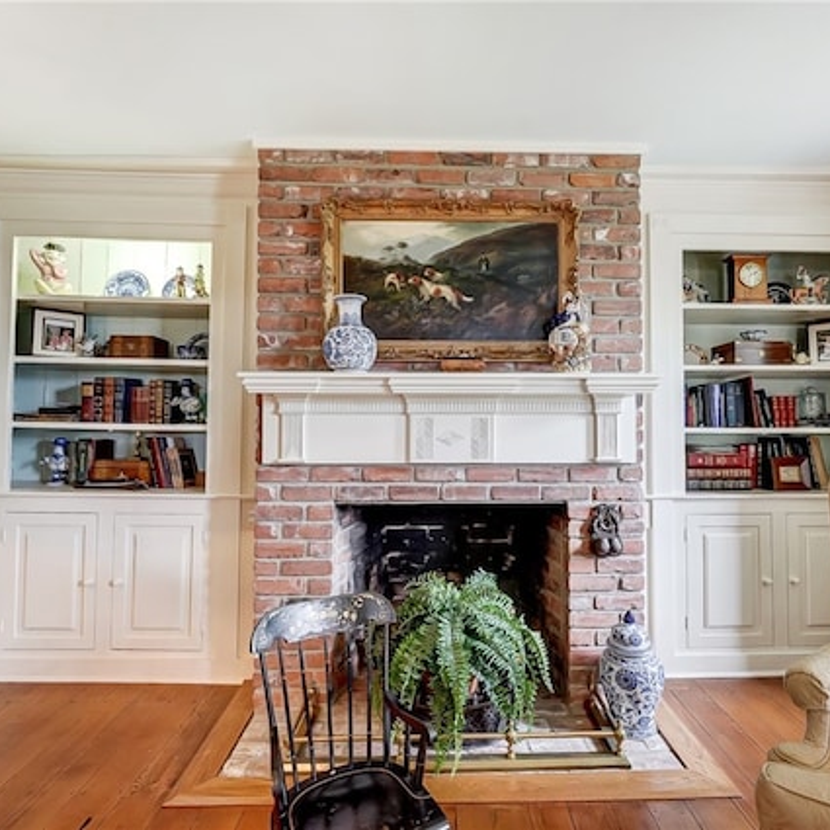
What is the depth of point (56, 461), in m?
2.980
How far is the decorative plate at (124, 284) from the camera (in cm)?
301.0
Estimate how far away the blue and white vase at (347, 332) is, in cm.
248.4
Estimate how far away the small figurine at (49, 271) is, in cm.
299.2
